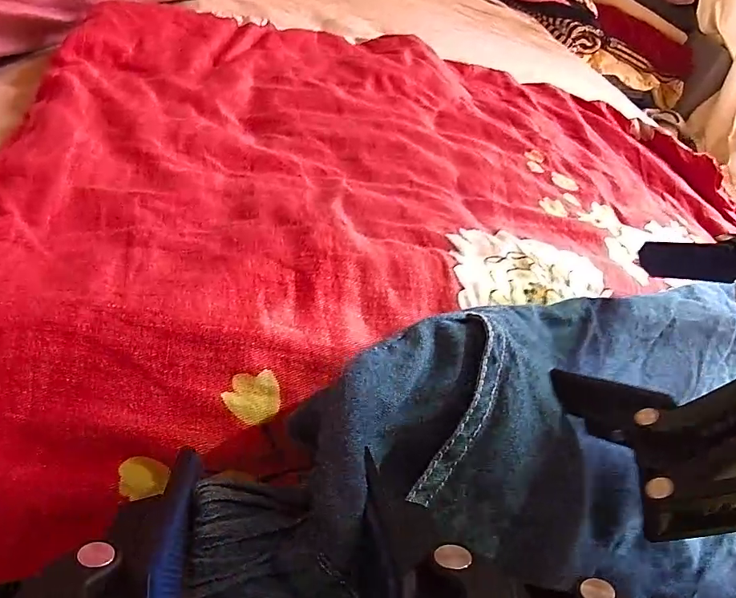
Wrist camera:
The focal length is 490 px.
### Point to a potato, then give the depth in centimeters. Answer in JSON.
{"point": null, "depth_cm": null}

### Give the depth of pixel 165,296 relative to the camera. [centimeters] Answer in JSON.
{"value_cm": 15.6}

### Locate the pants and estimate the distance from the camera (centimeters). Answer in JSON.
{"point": [552, 443], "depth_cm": 13.9}

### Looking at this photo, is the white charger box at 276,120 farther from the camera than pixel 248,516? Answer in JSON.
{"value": null}

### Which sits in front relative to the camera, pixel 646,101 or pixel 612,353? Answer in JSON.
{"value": "pixel 612,353"}

